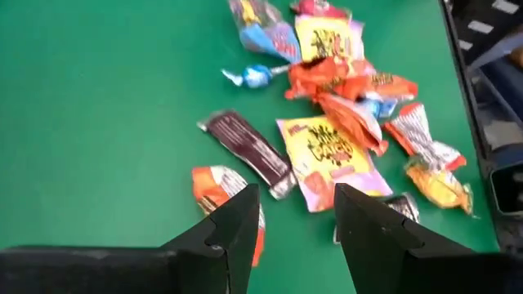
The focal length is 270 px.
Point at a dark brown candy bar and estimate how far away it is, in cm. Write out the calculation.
Pixel: (225, 125)
Edges: (242, 159), (263, 137)
Span in the image = √((263 - 242)² + (159 - 137)²) = 30 px
True span ≈ 2.4 cm
Depth = focal length × true span / span in the image = 270 × 2.4 / 30 = 21.6 cm
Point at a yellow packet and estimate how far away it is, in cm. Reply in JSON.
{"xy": [331, 162], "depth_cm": 20.5}
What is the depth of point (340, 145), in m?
0.218
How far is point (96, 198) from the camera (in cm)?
17.0
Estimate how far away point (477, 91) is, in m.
0.954
